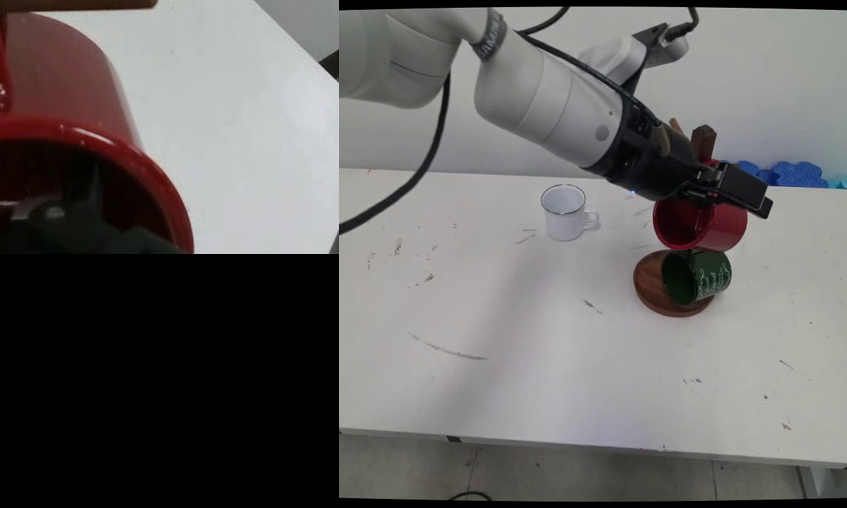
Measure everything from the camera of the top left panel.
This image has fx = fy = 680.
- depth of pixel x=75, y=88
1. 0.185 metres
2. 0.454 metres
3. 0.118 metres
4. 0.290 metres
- 1.
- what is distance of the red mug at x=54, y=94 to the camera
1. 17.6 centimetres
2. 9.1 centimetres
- 1.
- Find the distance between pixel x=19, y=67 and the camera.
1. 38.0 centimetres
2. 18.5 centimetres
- 2.
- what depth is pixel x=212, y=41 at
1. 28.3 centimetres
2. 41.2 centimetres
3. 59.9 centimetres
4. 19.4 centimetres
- 3.
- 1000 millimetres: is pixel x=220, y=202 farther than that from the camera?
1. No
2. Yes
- 1.
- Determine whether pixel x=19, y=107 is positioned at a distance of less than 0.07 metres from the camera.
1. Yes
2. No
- 2.
